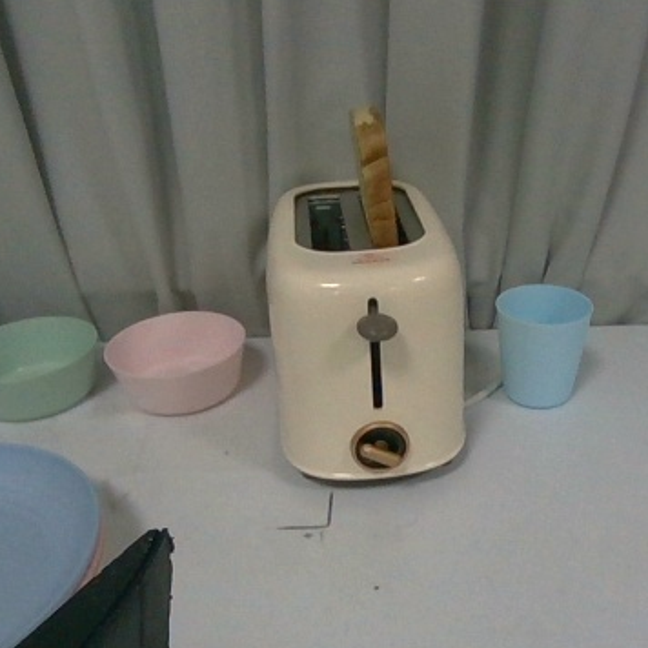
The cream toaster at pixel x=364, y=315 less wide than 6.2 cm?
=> Nope.
